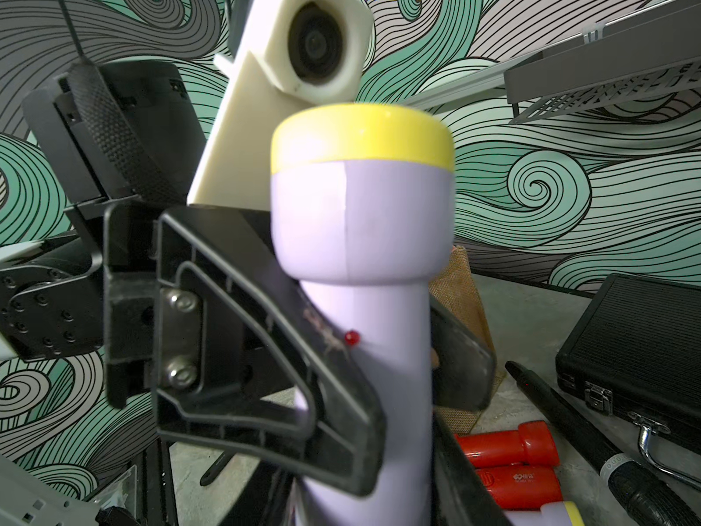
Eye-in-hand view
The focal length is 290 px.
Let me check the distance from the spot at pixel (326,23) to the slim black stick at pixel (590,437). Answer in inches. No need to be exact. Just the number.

17

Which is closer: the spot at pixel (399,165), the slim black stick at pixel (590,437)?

spot at pixel (399,165)

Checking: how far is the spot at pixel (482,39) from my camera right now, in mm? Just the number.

494

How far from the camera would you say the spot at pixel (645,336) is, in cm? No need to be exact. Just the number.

37

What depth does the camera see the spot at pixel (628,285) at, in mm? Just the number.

440

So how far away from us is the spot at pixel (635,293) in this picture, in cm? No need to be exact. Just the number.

42

